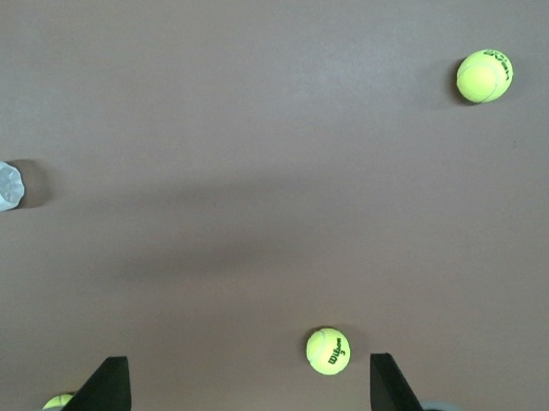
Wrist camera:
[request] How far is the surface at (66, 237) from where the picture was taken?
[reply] 0.649 m.
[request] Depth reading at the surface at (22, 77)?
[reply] 0.599 m.
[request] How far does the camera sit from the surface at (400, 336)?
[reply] 0.660 m.
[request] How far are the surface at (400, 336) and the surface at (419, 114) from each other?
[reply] 0.352 m.
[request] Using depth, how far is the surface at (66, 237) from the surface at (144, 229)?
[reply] 0.129 m.
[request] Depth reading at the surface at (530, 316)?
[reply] 0.642 m.
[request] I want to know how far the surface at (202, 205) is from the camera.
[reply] 0.628 m.
